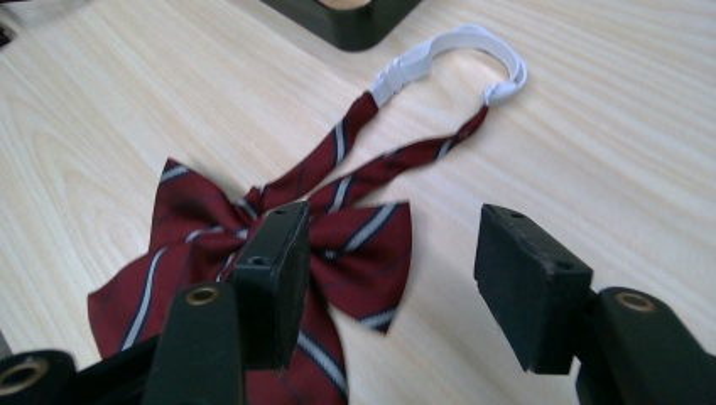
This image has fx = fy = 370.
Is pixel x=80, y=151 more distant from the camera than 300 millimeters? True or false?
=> False.
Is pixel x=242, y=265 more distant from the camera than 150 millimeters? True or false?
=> False.
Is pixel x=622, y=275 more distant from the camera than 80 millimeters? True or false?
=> True.
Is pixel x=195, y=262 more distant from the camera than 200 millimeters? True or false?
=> False.
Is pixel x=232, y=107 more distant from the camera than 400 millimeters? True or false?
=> False.
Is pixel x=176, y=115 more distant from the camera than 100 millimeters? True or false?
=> True.
